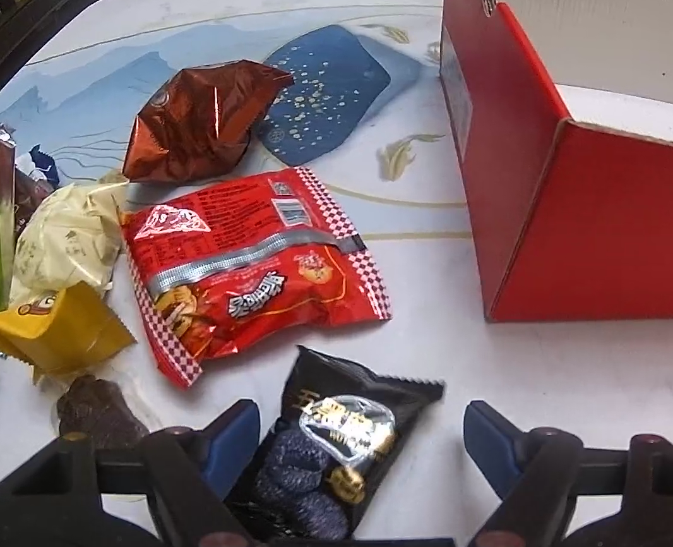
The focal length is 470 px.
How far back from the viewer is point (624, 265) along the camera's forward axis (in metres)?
0.151

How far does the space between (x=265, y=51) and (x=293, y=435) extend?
0.311m

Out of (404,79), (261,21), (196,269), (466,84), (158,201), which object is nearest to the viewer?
(196,269)

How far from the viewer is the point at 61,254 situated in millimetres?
184

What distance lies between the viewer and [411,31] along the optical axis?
1.175 feet

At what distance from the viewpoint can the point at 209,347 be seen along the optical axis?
0.177 meters

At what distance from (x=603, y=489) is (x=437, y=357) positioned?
112 millimetres

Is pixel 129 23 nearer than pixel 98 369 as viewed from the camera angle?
No

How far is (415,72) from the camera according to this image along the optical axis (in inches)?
12.49

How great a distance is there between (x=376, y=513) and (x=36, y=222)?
19.6cm

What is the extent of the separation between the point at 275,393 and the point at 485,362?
0.286 feet

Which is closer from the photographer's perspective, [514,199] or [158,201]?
[514,199]

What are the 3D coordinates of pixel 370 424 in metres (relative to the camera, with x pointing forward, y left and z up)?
(0.146, -0.011, -0.048)

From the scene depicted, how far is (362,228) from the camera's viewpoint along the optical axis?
0.765ft

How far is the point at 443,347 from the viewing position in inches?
7.59

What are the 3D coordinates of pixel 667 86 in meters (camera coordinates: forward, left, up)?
(0.284, -0.257, 0.153)

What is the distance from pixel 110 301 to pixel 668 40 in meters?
0.405

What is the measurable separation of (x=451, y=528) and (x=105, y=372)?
0.158m

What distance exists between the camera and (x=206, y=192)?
21.0 centimetres

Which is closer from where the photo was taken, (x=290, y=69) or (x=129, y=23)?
(x=290, y=69)

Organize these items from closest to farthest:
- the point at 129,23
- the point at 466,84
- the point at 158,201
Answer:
the point at 466,84 < the point at 158,201 < the point at 129,23

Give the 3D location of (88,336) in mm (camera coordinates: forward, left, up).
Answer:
(173, 102, -25)

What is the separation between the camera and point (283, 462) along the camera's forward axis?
0.144 metres
